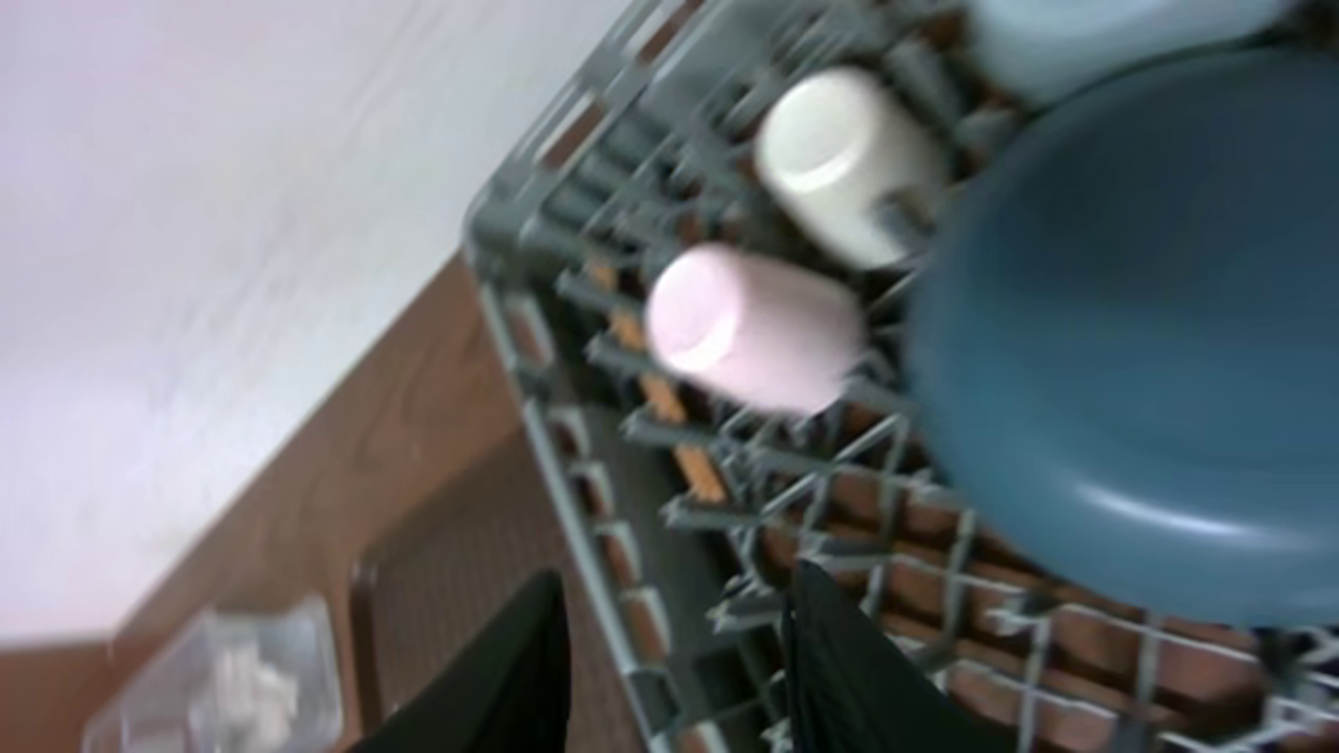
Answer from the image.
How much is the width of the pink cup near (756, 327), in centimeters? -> 6.2
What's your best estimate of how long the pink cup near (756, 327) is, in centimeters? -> 10.0
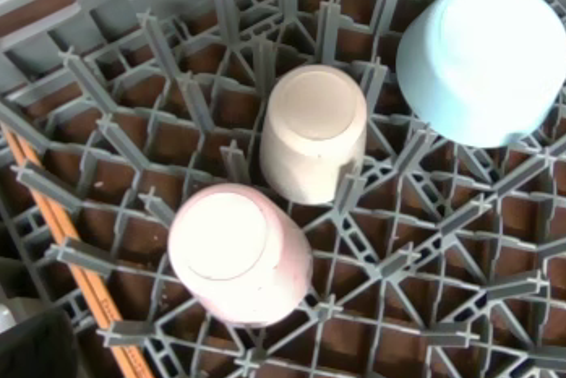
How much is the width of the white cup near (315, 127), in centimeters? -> 5.9
